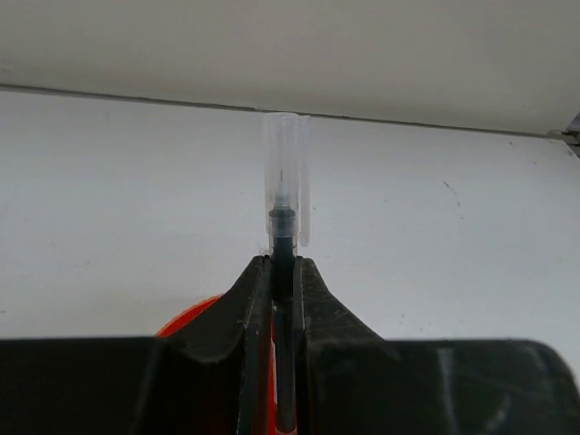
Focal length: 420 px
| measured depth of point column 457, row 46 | 52.2 cm. |
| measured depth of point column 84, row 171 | 40.7 cm. |
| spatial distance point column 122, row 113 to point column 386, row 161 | 31.8 cm. |
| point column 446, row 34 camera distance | 50.9 cm. |
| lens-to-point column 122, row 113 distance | 47.7 cm. |
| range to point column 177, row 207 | 39.8 cm. |
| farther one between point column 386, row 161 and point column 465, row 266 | Point column 386, row 161. |
